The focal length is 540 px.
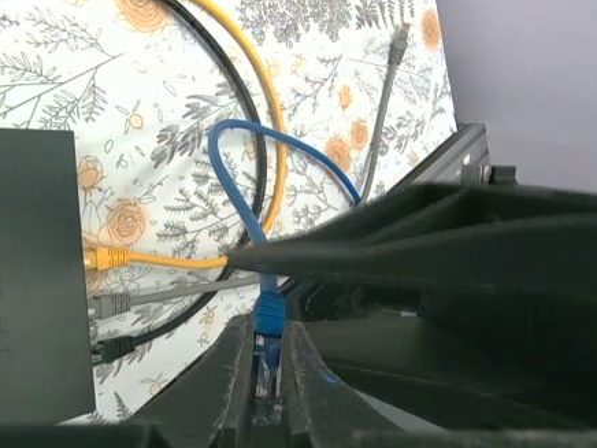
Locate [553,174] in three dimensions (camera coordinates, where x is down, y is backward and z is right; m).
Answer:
(-0.060, -0.684, 0.316)

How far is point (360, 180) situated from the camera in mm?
524

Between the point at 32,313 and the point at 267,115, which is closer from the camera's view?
the point at 32,313

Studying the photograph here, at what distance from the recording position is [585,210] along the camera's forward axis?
155 millimetres

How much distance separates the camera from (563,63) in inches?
24.06

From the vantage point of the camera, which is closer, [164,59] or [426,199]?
[426,199]

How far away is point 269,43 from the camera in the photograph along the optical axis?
422 millimetres

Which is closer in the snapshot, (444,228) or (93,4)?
(444,228)

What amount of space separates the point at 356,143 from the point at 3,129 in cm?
32.6

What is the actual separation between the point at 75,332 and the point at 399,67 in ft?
1.367

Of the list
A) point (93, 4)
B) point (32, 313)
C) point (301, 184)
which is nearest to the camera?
point (32, 313)

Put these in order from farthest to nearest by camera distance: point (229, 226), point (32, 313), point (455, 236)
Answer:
point (229, 226), point (32, 313), point (455, 236)

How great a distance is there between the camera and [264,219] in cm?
42.3

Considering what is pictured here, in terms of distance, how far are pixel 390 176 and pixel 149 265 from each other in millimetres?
296

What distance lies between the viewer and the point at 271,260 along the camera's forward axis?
15.6 cm

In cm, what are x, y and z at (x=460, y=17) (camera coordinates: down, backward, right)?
(-23.9, -65.0, 18.8)

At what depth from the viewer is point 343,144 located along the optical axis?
0.500 meters

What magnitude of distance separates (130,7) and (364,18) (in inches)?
9.90

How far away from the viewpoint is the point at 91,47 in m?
0.314

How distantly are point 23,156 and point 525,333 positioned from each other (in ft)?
0.782

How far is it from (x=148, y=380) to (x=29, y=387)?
0.096m

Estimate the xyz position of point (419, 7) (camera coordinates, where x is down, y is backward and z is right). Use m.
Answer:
(-0.226, -0.586, 0.127)

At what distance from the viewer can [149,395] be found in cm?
35.4
